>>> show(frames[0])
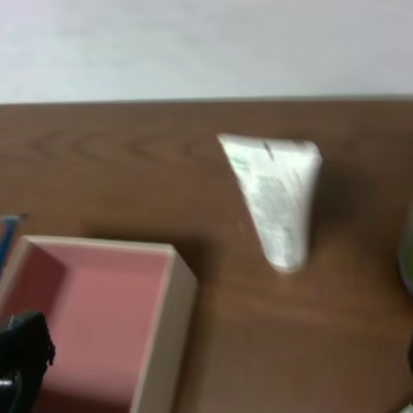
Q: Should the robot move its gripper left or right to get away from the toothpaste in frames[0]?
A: Left
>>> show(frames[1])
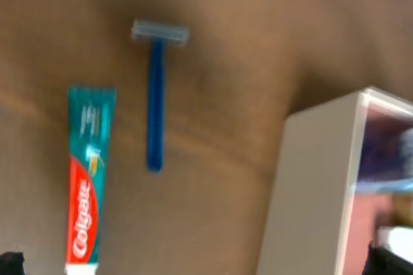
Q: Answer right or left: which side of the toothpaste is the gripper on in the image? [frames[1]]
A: Right
